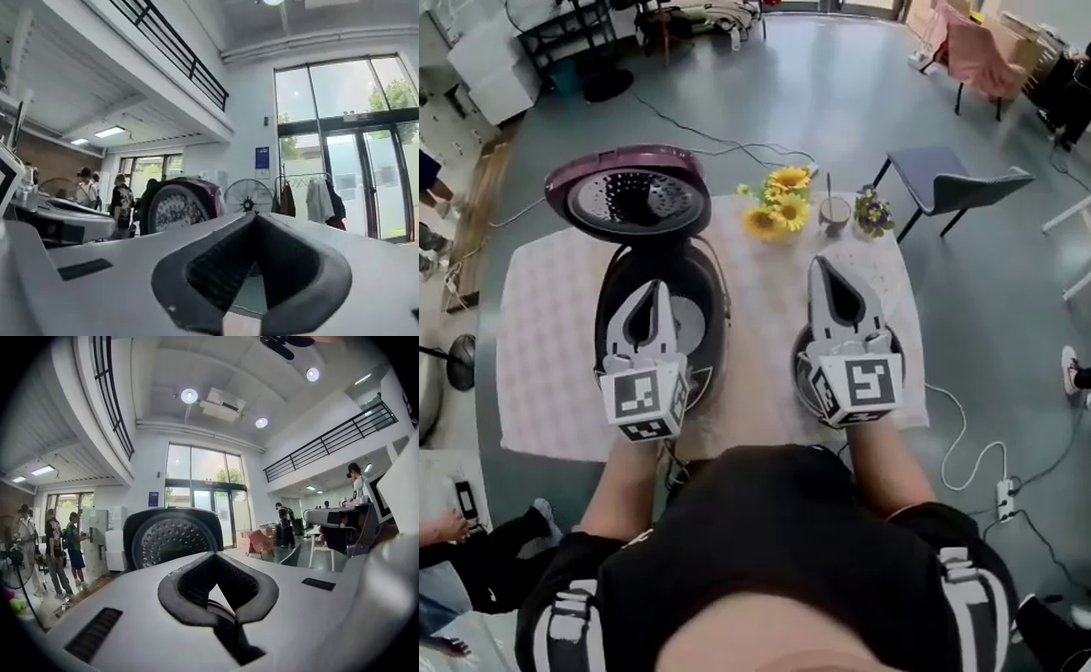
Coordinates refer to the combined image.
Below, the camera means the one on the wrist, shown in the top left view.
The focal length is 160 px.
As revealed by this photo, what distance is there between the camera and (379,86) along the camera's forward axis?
212.0 cm

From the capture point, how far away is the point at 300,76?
10.649ft

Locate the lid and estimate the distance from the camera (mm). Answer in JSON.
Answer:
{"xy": [176, 206], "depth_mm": 405}

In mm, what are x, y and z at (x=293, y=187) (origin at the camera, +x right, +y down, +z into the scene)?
(1542, 422, 2857)

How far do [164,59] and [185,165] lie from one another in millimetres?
2716

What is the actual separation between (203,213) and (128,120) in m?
3.926

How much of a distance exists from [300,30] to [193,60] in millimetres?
2967

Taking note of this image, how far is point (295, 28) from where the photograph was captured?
9.618 ft

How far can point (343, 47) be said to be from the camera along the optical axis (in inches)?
93.70

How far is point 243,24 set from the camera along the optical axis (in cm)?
350.7

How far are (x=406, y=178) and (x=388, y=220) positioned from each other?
89.4 centimetres

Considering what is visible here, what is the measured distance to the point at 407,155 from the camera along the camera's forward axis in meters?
1.762

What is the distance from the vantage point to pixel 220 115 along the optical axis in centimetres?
314.7

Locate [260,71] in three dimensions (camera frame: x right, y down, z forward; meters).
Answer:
(1.226, -2.468, 3.627)

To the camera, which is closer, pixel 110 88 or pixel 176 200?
pixel 176 200

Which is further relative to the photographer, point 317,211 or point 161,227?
point 317,211

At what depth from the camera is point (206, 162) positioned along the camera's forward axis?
397.0 cm
